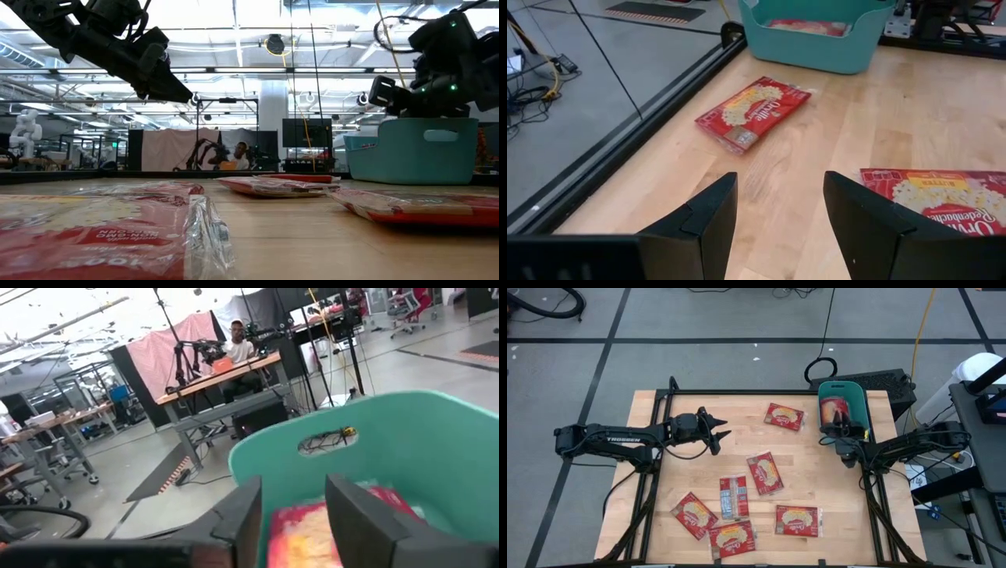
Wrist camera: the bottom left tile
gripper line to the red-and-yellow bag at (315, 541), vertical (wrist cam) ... 9 centimetres down
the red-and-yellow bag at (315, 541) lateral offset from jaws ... 3 centimetres to the right
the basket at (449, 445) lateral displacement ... 12 centimetres to the right
